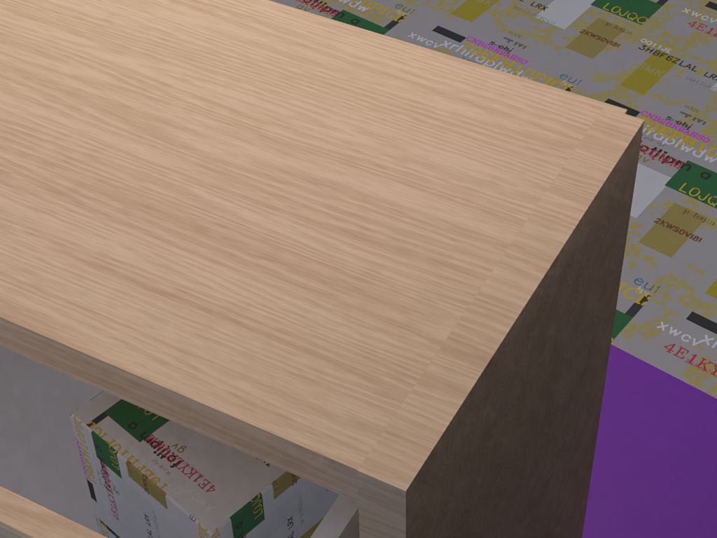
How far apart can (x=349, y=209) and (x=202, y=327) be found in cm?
7.3

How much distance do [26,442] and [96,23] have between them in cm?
18.8

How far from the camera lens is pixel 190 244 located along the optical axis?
502 millimetres

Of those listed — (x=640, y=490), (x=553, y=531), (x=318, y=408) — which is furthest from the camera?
(x=640, y=490)

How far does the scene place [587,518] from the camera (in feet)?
2.725

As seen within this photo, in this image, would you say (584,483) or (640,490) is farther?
(640,490)

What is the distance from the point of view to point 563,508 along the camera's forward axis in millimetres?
661

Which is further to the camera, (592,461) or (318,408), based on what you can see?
(592,461)

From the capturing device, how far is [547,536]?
2.125ft

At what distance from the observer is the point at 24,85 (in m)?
0.568

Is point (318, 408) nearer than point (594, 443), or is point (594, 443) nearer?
point (318, 408)

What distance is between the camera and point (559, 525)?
665 mm

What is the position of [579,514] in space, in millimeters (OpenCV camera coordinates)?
(107, 119, 704)

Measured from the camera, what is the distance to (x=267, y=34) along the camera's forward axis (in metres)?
0.588

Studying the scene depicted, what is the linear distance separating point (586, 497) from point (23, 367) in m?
0.275

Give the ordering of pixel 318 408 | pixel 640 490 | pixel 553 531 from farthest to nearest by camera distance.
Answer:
1. pixel 640 490
2. pixel 553 531
3. pixel 318 408

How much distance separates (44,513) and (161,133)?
16.2 centimetres

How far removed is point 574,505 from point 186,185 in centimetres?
26.8

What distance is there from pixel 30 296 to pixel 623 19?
183.9 cm

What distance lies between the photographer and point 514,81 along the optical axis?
0.563 metres

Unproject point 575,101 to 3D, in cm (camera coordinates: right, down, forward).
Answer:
(8.3, -6.3, 55.3)

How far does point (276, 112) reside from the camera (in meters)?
0.553

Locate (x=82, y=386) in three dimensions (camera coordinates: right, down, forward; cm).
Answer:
(-12.7, 5.4, 66.7)
